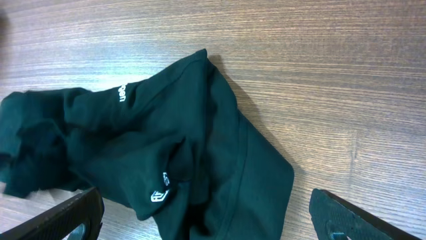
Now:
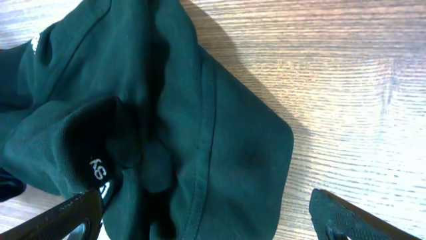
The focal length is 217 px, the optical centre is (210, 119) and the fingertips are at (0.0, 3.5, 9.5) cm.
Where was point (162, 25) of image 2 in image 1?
[214, 93]
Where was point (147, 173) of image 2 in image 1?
[194, 188]
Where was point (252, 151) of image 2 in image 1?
[267, 180]
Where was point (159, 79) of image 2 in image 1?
[209, 126]
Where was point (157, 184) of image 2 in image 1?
[197, 197]
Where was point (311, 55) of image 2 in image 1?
[307, 122]
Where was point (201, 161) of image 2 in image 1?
[234, 181]
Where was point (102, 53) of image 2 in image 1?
[169, 104]
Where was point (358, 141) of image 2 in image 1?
[336, 181]
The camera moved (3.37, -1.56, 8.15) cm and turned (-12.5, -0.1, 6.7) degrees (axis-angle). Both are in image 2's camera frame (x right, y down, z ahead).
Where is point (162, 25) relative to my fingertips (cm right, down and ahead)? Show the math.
Match in image 1: (214, 93)
Lens distortion: small
With the camera's turn undone = (214, 93) rotated by (12.5, 0.1, -6.7) degrees = (209, 43)
Disparity in x = 209 - 162 = 47 px
Pixels from centre = 209 - 210 = -1 px
Depth = (focal length × move right - pixels from centre × move ahead) / disparity = (217 × 3.37 - (-1) × 8.15) / 47 = (731.29 - (-8.15)) / 47 = 739.44 / 47 = 15.7 cm
Right of the camera = (x - centre x) × depth / focal length = (162 - 210) × 15.7 / 217 = -3.5 cm
Down from the camera = (y - centre y) × depth / focal length = (25 - 119) × 15.7 / 217 = -6.8 cm
Offset = (right, down, depth) - fingertips = (-3.5, -6.8, 15.7) - (0.0, 3.5, 9.5) = (-3.5, -10.3, 6.2) cm
Between the fingers? no
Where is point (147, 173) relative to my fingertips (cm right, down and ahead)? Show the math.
Match in image 1: (194, 188)
Lens distortion: small
With the camera's turn undone = (194, 188) rotated by (12.5, 0.1, -6.7) degrees = (200, 140)
Disparity in x = 200 - 147 = 53 px
Pixels from centre = 200 - 210 = -10 px
Depth = (focal length × move right - pixels from centre × move ahead) / disparity = (217 × 3.37 - (-10) × 8.15) / 53 = (731.29 - (-81.5)) / 53 = 812.79 / 53 = 15.3 cm
Right of the camera = (x - centre x) × depth / focal length = (147 - 210) × 15.3 / 217 = -4.4 cm
Down from the camera = (y - centre y) × depth / focal length = (173 - 119) × 15.3 / 217 = 3.8 cm
Offset = (right, down, depth) - fingertips = (-4.4, 3.8, 15.3) - (0.0, 3.5, 9.5) = (-4.4, 0.3, 5.8) cm
Between the fingers? no
